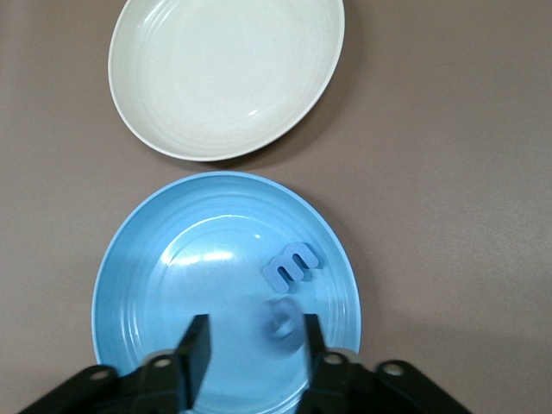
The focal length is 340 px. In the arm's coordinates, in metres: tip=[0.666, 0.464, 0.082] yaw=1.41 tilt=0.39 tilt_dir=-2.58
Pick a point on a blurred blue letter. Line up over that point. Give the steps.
Blurred blue letter: pixel (280, 323)
Spot straight below the gripper: (287, 311)
Gap right in the picture ≈ -0.006 m
Gap up in the picture ≈ -0.008 m
Picture right, in the arm's axes = (cos(yaw), sin(yaw)) = (cos(1.41), sin(1.41)) = (0.160, 0.987)
Picture up, in the arm's axes = (-sin(yaw), cos(yaw)) = (-0.987, 0.160)
Move = gap right * picture right + gap up * picture up = -0.006 * (0.160, 0.987) + (-0.008) * (-0.987, 0.160) = (0.007, -0.007) m
Target = tip + move = (0.666, 0.464) + (0.007, -0.007) = (0.673, 0.457) m
Distance to move = sqrt(0.007^2 + (-0.007)^2) = 0.010 m
Lined up already (within 0.02 m)? 0.010 < 0.02, so yes
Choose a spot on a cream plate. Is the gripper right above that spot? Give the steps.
Cream plate: pixel (224, 78)
Spot straight below the gripper: (287, 311)
Gap right in the picture ≈ -0.050 m
Gap up in the picture ≈ 0.184 m
Picture right, in the arm's axes = (cos(yaw), sin(yaw)) = (cos(1.41), sin(1.41)) = (0.160, 0.987)
Picture up, in the arm's axes = (-sin(yaw), cos(yaw)) = (-0.987, 0.160)
Move = gap right * picture right + gap up * picture up = -0.050 * (0.160, 0.987) + 0.184 * (-0.987, 0.160) = (-0.190, -0.020) m
Target = tip + move = (0.666, 0.464) + (-0.190, -0.020) = (0.476, 0.444) m
Distance to move = sqrt((-0.190)^2 + (-0.020)^2) = 0.191 m
Lined up (within 0.02 m)? 0.191 >= 0.02, so no
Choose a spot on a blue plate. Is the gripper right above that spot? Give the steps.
Blue plate: pixel (172, 259)
Spot straight below the gripper: (287, 311)
Gap right in the picture ≈ -0.090 m
Gap up in the picture ≈ 0.038 m
Picture right, in the arm's axes = (cos(yaw), sin(yaw)) = (cos(1.41), sin(1.41)) = (0.160, 0.987)
Picture up, in the arm's axes = (-sin(yaw), cos(yaw)) = (-0.987, 0.160)
Move = gap right * picture right + gap up * picture up = -0.090 * (0.160, 0.987) + 0.038 * (-0.987, 0.160) = (-0.052, -0.083) m
Target = tip + move = (0.666, 0.464) + (-0.052, -0.083) = (0.614, 0.381) m
Distance to move = sqrt((-0.052)^2 + (-0.083)^2) = 0.098 m
Lined up (within 0.02 m)? 0.098 >= 0.02, so no
